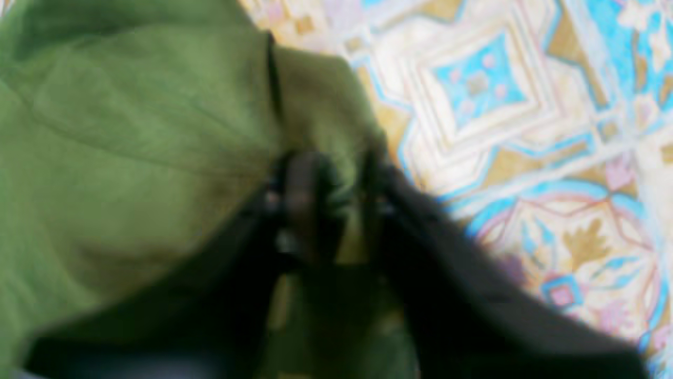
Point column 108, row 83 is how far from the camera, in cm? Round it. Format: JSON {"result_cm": 11}
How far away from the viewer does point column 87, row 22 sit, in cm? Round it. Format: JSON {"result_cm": 11}
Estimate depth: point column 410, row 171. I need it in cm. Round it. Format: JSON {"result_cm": 11}
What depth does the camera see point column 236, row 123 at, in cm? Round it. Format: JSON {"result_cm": 10}
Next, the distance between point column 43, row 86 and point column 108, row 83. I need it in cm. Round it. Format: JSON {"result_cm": 3}
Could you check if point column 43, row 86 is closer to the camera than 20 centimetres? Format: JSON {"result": true}
